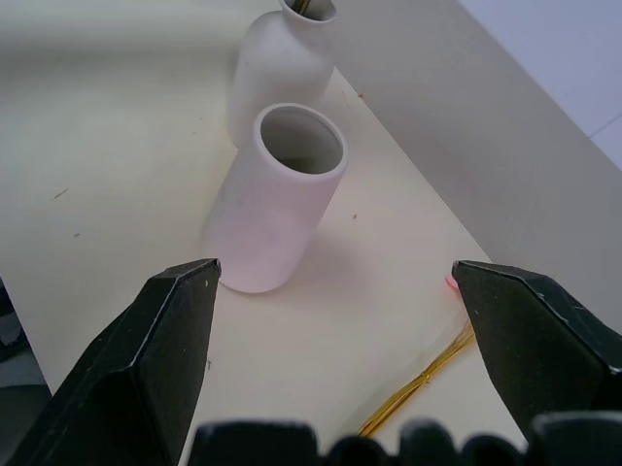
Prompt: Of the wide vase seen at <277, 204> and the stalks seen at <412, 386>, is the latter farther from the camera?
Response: yes

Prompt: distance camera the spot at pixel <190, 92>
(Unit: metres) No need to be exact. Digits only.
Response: 0.39

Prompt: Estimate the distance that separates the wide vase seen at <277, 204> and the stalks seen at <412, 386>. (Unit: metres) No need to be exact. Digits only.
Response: 0.21

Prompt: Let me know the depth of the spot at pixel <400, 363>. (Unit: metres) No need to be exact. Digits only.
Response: 0.33

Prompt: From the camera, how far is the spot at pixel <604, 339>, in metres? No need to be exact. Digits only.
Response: 0.06

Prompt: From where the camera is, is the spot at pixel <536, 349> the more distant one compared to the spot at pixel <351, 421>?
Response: no

